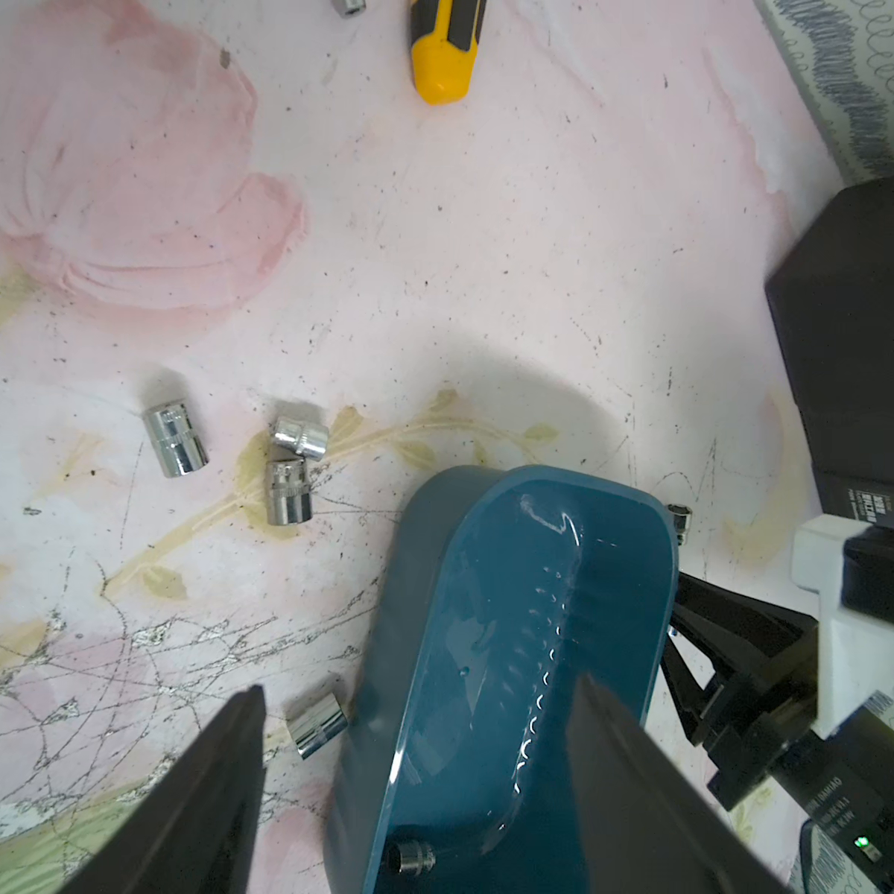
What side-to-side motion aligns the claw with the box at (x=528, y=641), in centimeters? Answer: Around 6.9 cm to the right.
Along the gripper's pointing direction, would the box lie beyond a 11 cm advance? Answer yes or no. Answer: yes
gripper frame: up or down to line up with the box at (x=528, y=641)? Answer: The gripper should go down.
